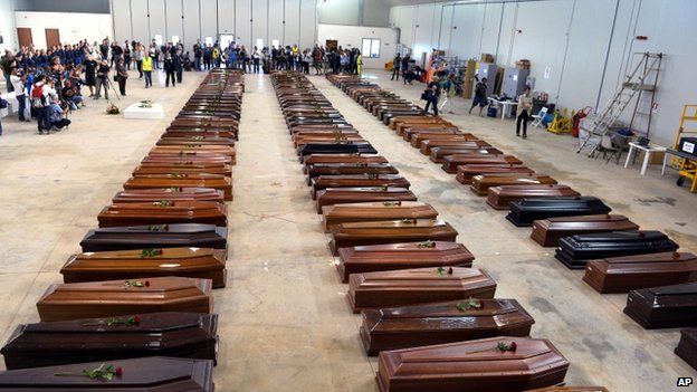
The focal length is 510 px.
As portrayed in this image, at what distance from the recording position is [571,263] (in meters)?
6.44

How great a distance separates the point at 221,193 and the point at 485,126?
10840 mm

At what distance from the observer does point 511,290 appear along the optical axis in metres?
5.85

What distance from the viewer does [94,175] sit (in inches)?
360

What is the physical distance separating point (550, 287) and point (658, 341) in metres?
1.23

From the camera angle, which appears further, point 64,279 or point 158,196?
point 158,196

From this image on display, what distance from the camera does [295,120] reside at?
13461 mm

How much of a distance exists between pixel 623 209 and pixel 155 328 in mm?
7912

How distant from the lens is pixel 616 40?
45.6ft

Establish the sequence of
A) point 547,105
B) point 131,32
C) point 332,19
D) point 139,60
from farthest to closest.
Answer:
1. point 332,19
2. point 131,32
3. point 139,60
4. point 547,105

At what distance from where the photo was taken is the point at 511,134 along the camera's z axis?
49.0 ft

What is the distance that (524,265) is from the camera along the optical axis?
21.4 feet

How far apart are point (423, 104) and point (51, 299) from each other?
1703 centimetres

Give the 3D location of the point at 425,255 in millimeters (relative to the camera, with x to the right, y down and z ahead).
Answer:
(851, 658, 5707)

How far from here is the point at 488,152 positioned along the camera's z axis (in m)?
11.0

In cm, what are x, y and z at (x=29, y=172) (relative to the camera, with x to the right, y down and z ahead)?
(-571, -42, 919)

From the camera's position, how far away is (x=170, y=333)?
4043 millimetres

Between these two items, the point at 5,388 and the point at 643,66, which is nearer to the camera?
the point at 5,388

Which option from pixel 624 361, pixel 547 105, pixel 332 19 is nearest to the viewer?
pixel 624 361

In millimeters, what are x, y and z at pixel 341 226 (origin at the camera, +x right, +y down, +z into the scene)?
(-91, 380, 6461)

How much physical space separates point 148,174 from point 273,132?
583 cm

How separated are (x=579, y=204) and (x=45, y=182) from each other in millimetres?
8740
